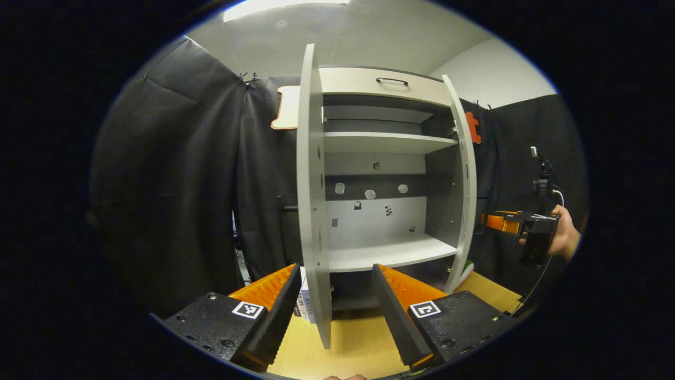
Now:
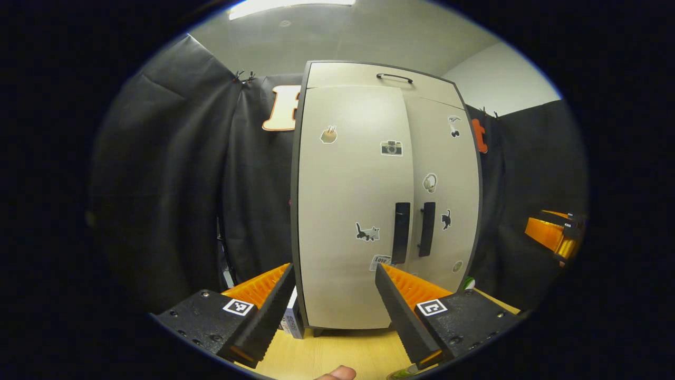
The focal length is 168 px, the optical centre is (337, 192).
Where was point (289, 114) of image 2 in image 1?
[295, 113]
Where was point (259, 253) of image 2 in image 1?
[273, 245]
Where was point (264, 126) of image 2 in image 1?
[273, 125]
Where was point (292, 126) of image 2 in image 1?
[297, 125]
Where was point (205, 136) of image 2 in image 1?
[217, 138]
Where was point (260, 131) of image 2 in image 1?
[268, 130]
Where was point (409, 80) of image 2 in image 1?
[405, 82]
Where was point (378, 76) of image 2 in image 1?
[378, 80]
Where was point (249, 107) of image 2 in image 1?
[255, 107]
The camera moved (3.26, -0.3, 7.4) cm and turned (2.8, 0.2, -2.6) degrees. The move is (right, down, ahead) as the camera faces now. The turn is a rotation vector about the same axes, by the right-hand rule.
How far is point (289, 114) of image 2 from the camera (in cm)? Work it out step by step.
Same point in image 1: (295, 113)
Lens distortion: too large to triangulate
Depth ~ 69.0 cm
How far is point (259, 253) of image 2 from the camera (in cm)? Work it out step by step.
Same point in image 1: (273, 245)
Lens distortion: too large to triangulate
Depth ~ 71.3 cm
